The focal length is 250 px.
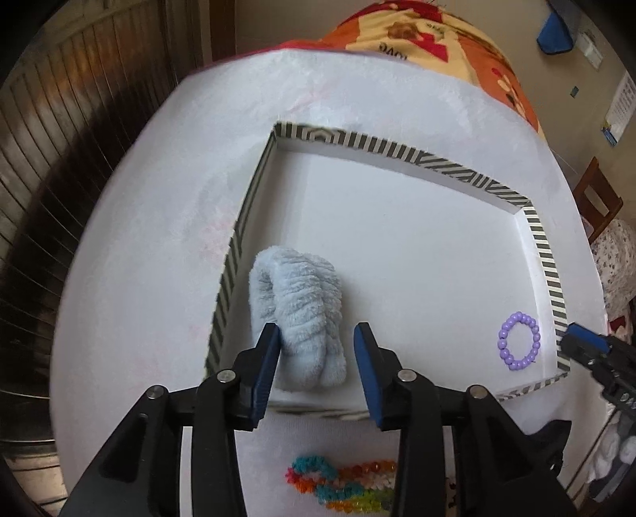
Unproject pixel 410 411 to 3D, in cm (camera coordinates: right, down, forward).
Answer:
(2.8, 4.3, 6.1)

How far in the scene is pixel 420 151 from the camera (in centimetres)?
20.8

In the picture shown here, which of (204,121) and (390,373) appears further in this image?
(204,121)

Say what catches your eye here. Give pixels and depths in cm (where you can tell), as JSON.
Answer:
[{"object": "purple bead bracelet", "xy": [519, 341]}, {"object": "patterned orange blanket", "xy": [429, 35]}, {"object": "fluffy light-blue scrunchie", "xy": [301, 310], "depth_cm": 11.8}, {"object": "wooden chair", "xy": [596, 198]}]

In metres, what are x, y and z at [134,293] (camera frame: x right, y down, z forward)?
(-0.141, 0.021, 0.148)

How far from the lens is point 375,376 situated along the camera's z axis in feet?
0.259

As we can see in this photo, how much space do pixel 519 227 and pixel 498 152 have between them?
0.396ft

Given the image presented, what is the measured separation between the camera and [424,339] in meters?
0.166

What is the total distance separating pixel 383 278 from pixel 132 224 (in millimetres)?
221

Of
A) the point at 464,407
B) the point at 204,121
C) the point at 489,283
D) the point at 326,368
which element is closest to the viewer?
the point at 464,407

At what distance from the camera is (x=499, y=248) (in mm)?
218

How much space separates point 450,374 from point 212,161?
0.935 feet

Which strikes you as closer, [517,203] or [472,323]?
[472,323]

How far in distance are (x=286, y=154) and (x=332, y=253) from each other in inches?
4.50

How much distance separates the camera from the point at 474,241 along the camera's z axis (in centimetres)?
21.5

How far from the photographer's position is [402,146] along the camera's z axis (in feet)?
0.680

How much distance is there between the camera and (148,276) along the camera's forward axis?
0.156 meters

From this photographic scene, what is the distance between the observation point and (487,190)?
231 millimetres
